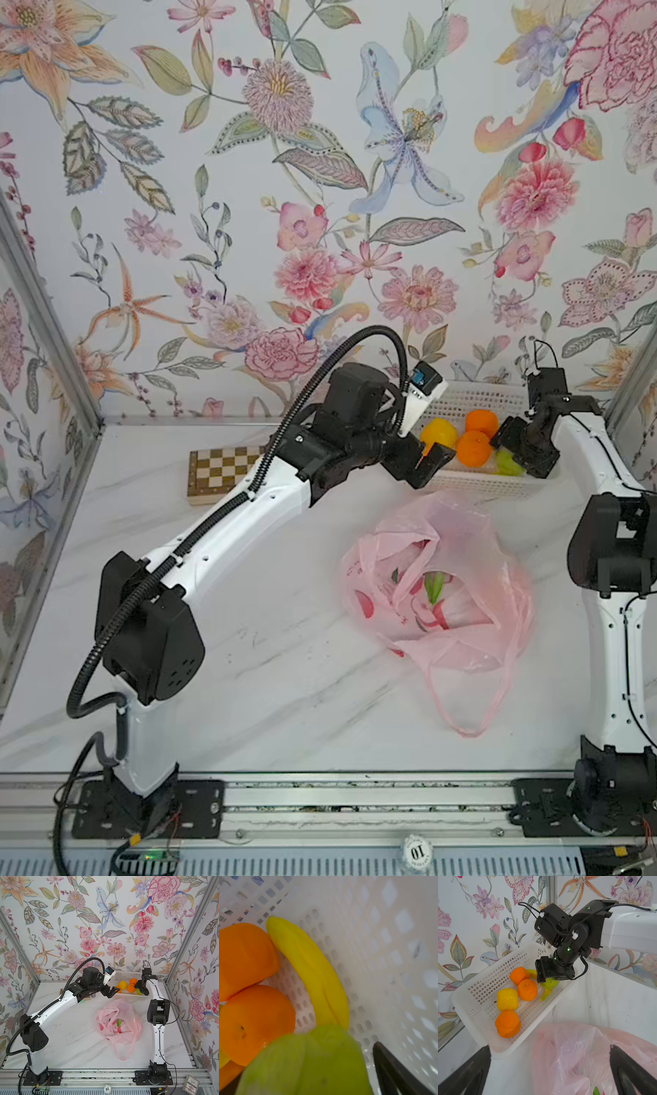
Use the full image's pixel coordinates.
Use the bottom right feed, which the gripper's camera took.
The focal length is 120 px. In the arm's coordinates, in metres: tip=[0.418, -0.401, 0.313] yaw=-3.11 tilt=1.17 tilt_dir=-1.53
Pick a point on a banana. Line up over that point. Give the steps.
Banana: pixel (546, 995)
Going straight down, the gripper lands at: (553, 1077)
Offset right in the picture ≈ -0.024 m
Offset up in the picture ≈ 0.239 m
Picture right, in the arm's axes = (cos(yaw), sin(yaw)) = (cos(-3.11), sin(-3.11)) = (-1.000, -0.032)
Picture up, in the arm's axes = (-sin(yaw), cos(yaw)) = (0.032, -1.000)
Move = offset right × picture right + offset up × picture up = -0.024 × (-1.000, -0.032) + 0.239 × (0.032, -1.000) = (0.032, -0.238) m
New position = tip + move = (0.418, -0.401) + (0.032, -0.238) = (0.450, -0.639) m
Distance to move = √(0.032² + (-0.238)²) = 0.240 m
Lined up before the move (within 0.02 m)? 0.240 ≥ 0.02, so no
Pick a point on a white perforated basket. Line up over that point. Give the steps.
White perforated basket: pixel (489, 979)
Going straight down, the gripper lands at: (553, 1077)
Offset right in the picture ≈ -0.221 m
Offset up in the picture ≈ 0.273 m
Picture right, in the arm's axes = (cos(yaw), sin(yaw)) = (cos(-3.11), sin(-3.11)) = (-1.000, -0.032)
Picture up, in the arm's axes = (-sin(yaw), cos(yaw)) = (0.032, -1.000)
Move = offset right × picture right + offset up × picture up = -0.221 × (-1.000, -0.032) + 0.273 × (0.032, -1.000) = (0.230, -0.266) m
New position = tip + move = (0.418, -0.401) + (0.230, -0.266) = (0.648, -0.667) m
Distance to move = √(0.230² + (-0.266)²) = 0.352 m
Lined up before the move (within 0.02 m)? 0.352 ≥ 0.02, so no
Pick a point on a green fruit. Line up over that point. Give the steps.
Green fruit: pixel (550, 985)
Going straight down, the gripper lands at: (553, 1077)
Offset right in the picture ≈ -0.006 m
Offset up in the picture ≈ 0.244 m
Picture right, in the arm's axes = (cos(yaw), sin(yaw)) = (cos(-3.11), sin(-3.11)) = (-1.000, -0.032)
Picture up, in the arm's axes = (-sin(yaw), cos(yaw)) = (0.032, -1.000)
Move = offset right × picture right + offset up × picture up = -0.006 × (-1.000, -0.032) + 0.244 × (0.032, -1.000) = (0.014, -0.244) m
New position = tip + move = (0.418, -0.401) + (0.014, -0.244) = (0.432, -0.645) m
Distance to move = √(0.014² + (-0.244)²) = 0.244 m
Lined up before the move (within 0.02 m)? 0.244 ≥ 0.02, so no
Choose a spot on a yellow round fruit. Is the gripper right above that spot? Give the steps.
Yellow round fruit: pixel (507, 999)
Going straight down, the gripper lands at: (553, 1077)
Offset right in the picture ≈ -0.142 m
Offset up in the picture ≈ 0.195 m
Picture right, in the arm's axes = (cos(yaw), sin(yaw)) = (cos(-3.11), sin(-3.11)) = (-1.000, -0.032)
Picture up, in the arm's axes = (-sin(yaw), cos(yaw)) = (0.032, -1.000)
Move = offset right × picture right + offset up × picture up = -0.142 × (-1.000, -0.032) + 0.195 × (0.032, -1.000) = (0.148, -0.190) m
New position = tip + move = (0.418, -0.401) + (0.148, -0.190) = (0.566, -0.591) m
Distance to move = √(0.148² + (-0.190)²) = 0.241 m
Lined up (within 0.02 m)? 0.241 ≥ 0.02, so no
